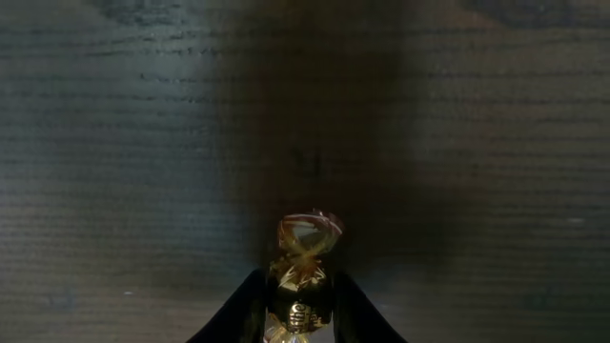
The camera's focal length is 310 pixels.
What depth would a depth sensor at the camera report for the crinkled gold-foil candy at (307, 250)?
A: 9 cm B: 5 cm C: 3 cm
A: 9 cm
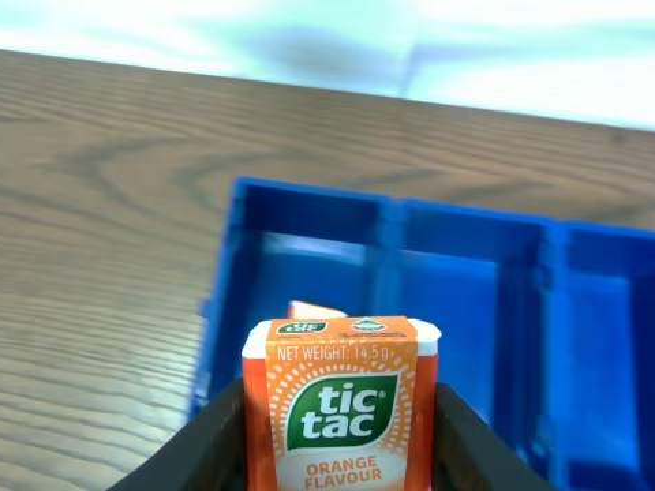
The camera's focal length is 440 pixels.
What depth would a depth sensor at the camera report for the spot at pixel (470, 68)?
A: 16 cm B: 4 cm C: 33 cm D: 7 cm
C: 33 cm
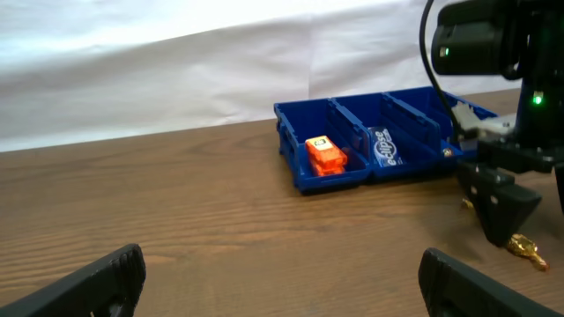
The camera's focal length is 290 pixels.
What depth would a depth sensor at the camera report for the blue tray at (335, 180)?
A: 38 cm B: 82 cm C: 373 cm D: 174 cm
A: 38 cm
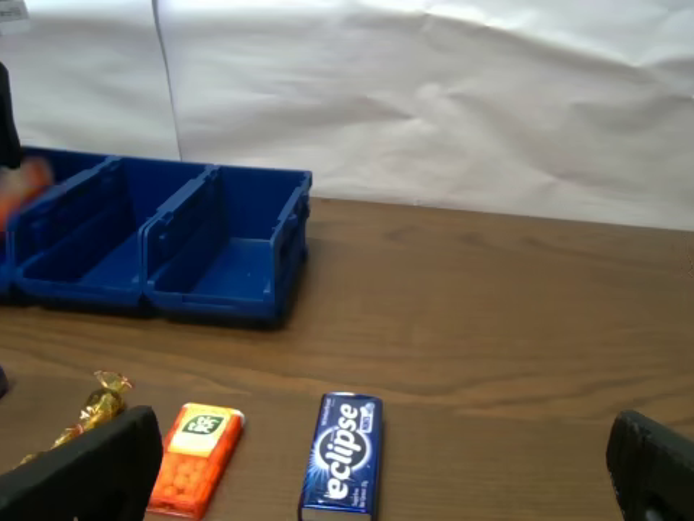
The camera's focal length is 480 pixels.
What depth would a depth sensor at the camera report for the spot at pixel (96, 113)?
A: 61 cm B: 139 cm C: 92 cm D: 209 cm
A: 61 cm
